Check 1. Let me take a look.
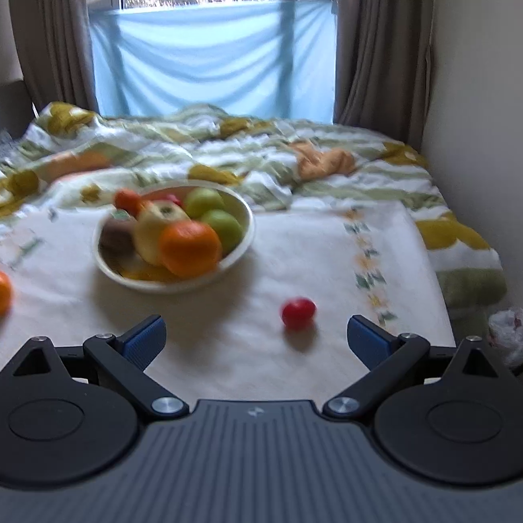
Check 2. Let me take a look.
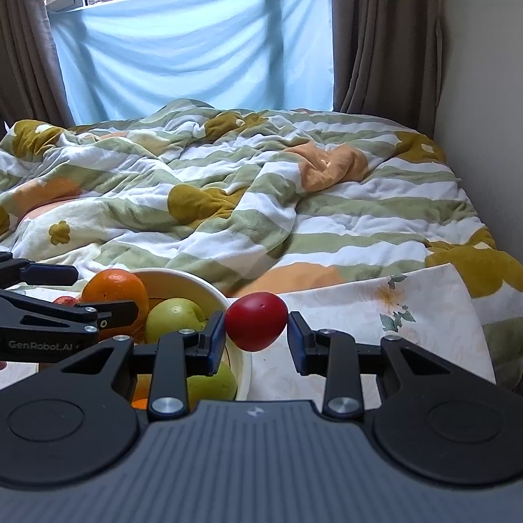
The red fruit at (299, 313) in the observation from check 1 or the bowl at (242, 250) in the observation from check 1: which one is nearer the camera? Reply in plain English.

Looks like the red fruit.

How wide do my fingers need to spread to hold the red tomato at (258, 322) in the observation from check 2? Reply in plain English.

Probably around 31 mm.

